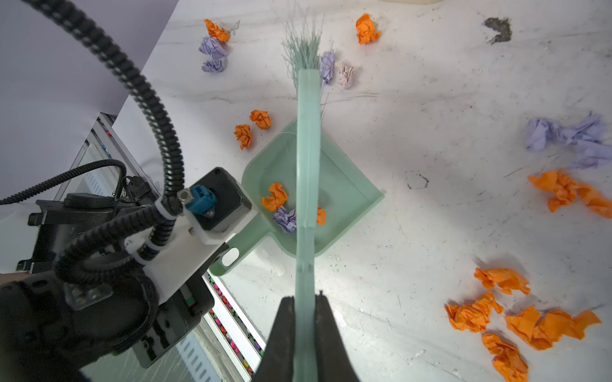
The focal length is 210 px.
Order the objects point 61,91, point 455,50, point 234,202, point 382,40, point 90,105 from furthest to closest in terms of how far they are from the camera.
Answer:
point 90,105
point 61,91
point 382,40
point 455,50
point 234,202

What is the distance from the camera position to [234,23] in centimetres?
36.8

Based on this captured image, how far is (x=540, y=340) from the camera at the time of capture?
0.181 m

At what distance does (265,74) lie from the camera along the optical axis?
0.331 metres

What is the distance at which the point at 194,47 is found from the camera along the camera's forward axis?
1.310 ft

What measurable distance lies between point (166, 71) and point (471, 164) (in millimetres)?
520

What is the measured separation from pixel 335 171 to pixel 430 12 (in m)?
0.206

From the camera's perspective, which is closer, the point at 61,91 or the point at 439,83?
the point at 439,83

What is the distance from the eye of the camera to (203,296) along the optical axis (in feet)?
0.560

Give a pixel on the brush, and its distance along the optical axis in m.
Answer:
(308,149), 0.092 m

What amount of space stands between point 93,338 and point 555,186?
0.350 m

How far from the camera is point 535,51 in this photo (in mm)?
212

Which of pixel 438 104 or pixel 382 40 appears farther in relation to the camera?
pixel 382 40

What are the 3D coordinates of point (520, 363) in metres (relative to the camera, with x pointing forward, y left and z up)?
(0.183, -0.186, -0.143)

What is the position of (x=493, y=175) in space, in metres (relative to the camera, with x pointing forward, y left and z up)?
(0.213, -0.190, 0.008)

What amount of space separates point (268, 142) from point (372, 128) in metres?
0.144

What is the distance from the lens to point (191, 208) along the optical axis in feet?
0.417

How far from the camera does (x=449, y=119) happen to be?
0.763 feet
